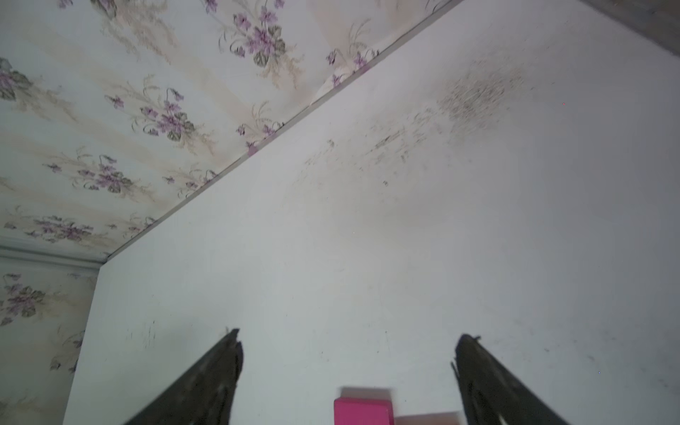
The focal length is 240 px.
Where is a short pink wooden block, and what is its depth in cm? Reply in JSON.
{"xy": [355, 411], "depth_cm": 23.6}
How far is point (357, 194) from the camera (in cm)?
33.8
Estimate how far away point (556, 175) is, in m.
0.239
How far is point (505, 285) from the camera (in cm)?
22.8
